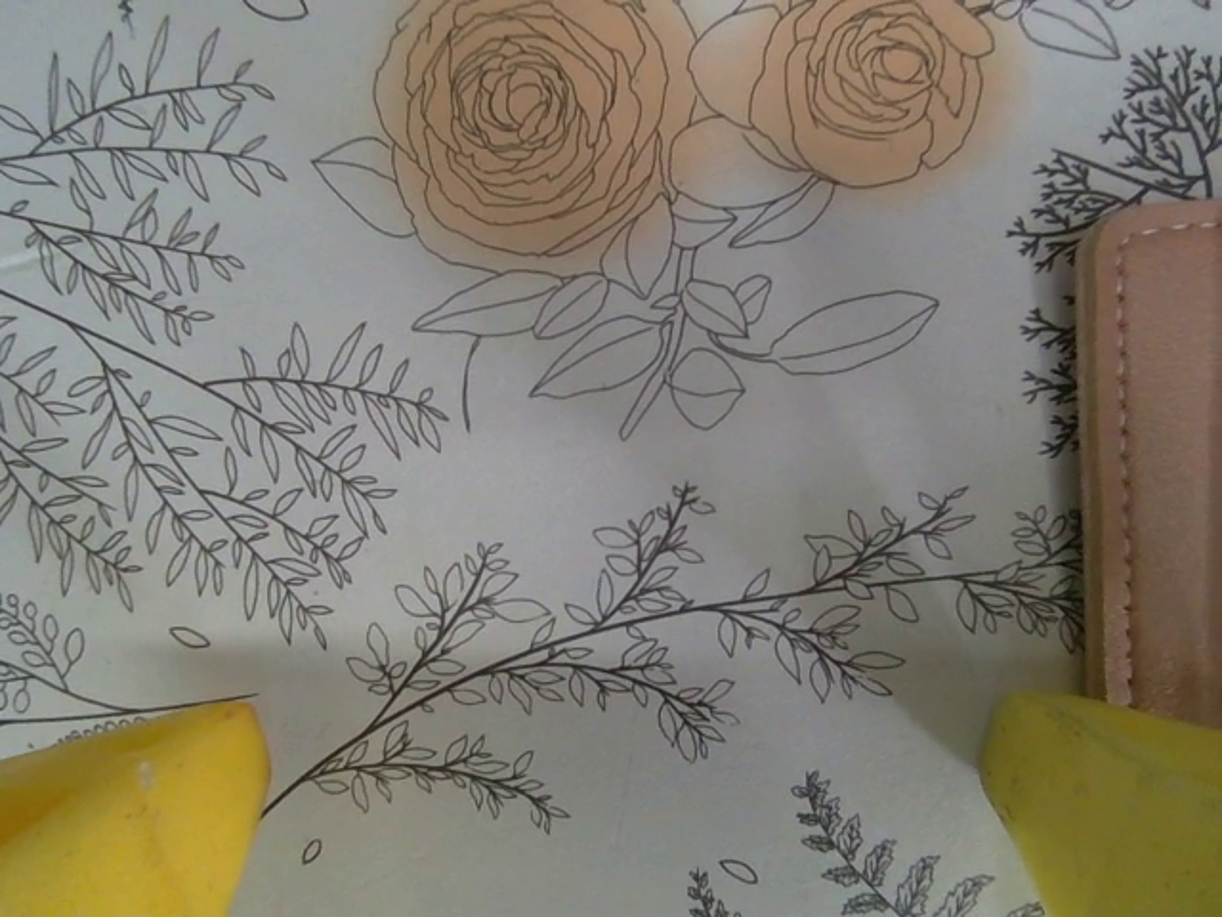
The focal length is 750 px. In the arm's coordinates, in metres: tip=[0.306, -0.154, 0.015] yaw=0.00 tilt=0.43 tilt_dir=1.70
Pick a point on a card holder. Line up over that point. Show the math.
Card holder: pixel (1152, 258)
Going straight down, the gripper lands at: (632, 723)
Error right in the picture: about 0.060 m
Error up in the picture: about 0.056 m
Picture right, in the arm's axes = (cos(yaw), sin(yaw)) = (cos(0.00), sin(0.00)) = (1.000, 0.000)
Picture up, in the arm's axes = (-sin(yaw), cos(yaw)) = (0.000, 1.000)
Move = error right * picture right + error up * picture up = 0.060 * (1.000, 0.000) + 0.056 * (0.000, 1.000) = (0.060, 0.056) m
Target = tip + move = (0.306, -0.154) + (0.060, 0.056) = (0.366, -0.098) m
Length of the move = sqrt(0.060^2 + 0.056^2) = 0.082 m
Already lined up (within 0.02 m)? 0.082 >= 0.02, so no
